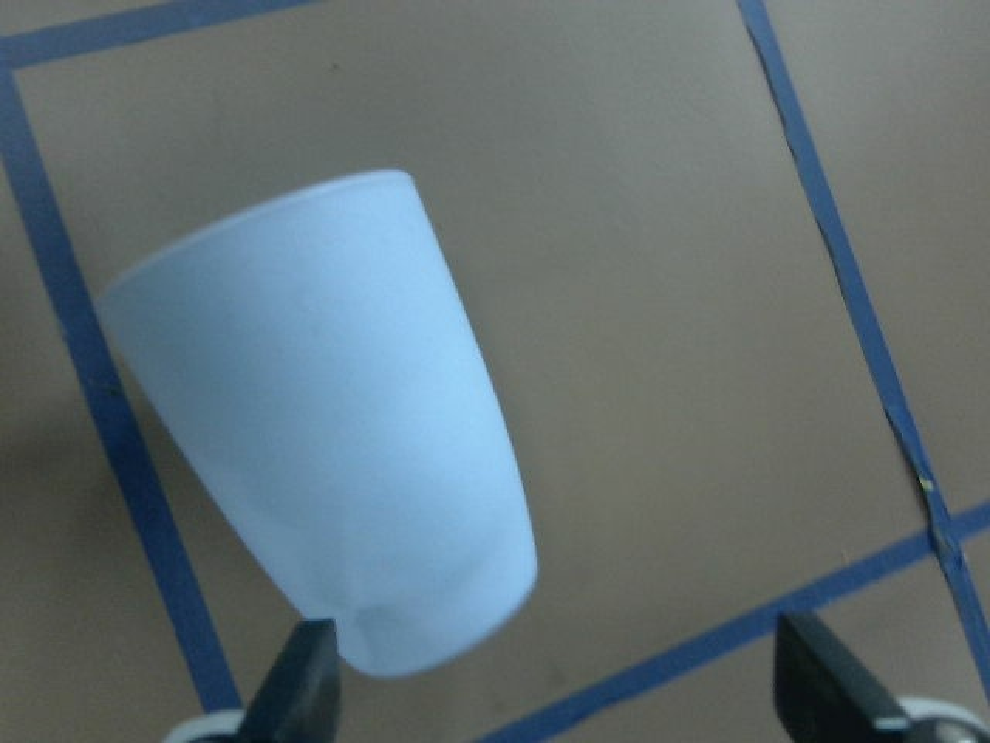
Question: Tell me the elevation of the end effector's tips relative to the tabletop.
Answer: I'd estimate 59 millimeters.

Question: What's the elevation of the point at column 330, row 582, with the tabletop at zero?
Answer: It's 40 millimeters up.

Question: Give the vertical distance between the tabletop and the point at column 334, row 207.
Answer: Its height is 56 millimeters.

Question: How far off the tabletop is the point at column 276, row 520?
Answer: It's 42 millimeters up.

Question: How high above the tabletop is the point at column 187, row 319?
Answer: Its height is 52 millimeters.

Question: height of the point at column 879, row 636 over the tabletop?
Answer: It's 0 millimeters up.

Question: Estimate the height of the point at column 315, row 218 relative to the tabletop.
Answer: It's 57 millimeters up.

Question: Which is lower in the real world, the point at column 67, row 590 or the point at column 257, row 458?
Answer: The point at column 67, row 590 is lower.

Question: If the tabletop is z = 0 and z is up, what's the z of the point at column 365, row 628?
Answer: It's 35 millimeters up.

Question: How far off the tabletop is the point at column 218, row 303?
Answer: It's 55 millimeters up.

